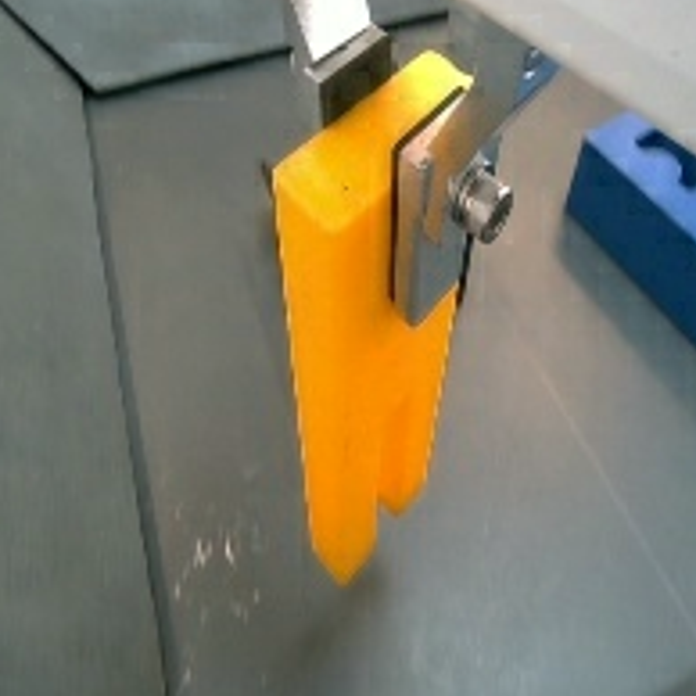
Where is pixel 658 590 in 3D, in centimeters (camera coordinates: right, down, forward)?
(16.2, 9.5, 28.5)

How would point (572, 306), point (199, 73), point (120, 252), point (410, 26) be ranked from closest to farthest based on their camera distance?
point (572, 306) → point (120, 252) → point (199, 73) → point (410, 26)

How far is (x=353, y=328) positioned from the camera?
0.15 meters

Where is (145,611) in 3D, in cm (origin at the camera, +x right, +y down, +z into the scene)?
(-9.7, 9.5, 26.8)

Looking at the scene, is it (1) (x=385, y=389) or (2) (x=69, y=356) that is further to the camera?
(2) (x=69, y=356)

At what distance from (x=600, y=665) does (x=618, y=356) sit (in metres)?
0.16

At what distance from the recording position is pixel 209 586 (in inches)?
11.37

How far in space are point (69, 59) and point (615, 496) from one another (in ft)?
1.68

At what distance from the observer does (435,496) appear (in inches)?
12.32

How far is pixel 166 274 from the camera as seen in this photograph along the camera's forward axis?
401 millimetres

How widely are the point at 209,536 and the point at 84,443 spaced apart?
0.08 meters

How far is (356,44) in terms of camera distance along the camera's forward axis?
13.0 centimetres

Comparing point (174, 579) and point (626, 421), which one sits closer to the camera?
point (174, 579)

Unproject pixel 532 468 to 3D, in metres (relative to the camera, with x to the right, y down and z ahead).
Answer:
(0.107, 0.052, 0.322)

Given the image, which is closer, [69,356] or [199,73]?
[69,356]

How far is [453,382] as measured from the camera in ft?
1.16

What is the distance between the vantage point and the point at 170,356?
1.194ft

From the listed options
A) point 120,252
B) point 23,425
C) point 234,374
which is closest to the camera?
point 23,425

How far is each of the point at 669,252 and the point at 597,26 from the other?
34.7 centimetres

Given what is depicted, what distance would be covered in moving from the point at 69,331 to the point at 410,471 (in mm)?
220

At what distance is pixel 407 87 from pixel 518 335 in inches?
10.18

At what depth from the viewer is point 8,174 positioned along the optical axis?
1.227 feet

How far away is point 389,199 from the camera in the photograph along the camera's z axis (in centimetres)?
12.7
